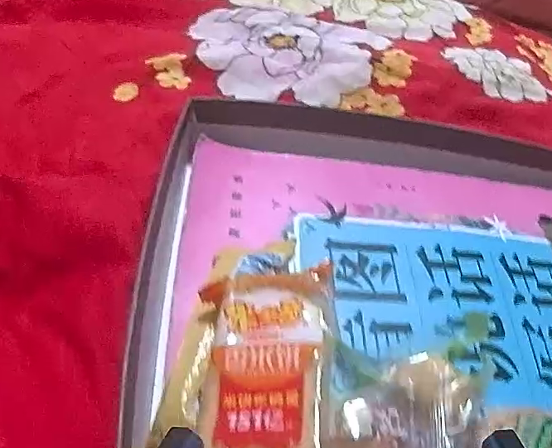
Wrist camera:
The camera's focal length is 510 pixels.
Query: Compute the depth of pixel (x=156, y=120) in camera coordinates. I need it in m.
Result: 0.313
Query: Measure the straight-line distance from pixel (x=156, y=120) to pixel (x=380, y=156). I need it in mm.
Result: 141
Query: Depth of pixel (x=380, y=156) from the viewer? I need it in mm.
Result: 309
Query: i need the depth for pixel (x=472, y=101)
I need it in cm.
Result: 36.9
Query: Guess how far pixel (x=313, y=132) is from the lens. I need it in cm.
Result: 30.4
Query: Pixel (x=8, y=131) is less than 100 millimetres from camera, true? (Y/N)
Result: N
